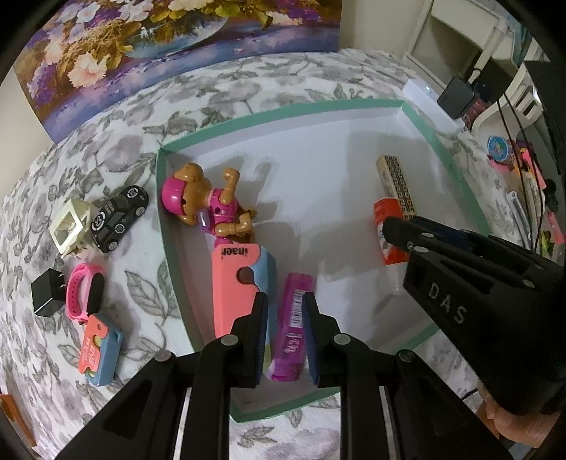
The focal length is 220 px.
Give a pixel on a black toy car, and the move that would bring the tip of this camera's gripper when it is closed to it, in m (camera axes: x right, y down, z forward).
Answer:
(119, 218), offset (-0.147, -0.058, 0.025)

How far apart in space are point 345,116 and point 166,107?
0.758 feet

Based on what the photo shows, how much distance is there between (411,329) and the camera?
0.15 metres

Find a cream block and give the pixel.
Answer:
(69, 226)

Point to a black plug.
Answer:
[46,292]

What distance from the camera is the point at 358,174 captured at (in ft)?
0.63

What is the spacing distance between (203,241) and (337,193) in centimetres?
12.2

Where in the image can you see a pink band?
(83, 287)

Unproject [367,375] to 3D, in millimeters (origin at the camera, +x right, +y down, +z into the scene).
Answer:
(27, 42, 56)

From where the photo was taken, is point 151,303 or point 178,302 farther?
point 151,303

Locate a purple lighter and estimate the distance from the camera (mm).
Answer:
(294, 326), 142 mm

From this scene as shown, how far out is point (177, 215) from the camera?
0.15 m

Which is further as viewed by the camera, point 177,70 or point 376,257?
point 177,70

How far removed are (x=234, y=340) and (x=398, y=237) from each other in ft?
0.37

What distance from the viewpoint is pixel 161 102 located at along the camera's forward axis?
0.742 ft

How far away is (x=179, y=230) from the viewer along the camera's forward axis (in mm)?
165

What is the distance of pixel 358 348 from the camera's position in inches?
2.76

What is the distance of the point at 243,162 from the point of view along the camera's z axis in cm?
19.1

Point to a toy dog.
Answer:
[209, 205]

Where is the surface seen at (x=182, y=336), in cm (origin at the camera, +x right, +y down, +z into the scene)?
(-8.0, 7.4, 14.9)

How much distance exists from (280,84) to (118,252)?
0.915 feet

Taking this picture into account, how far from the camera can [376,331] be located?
15.4cm

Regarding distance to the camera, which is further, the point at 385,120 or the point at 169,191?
the point at 385,120
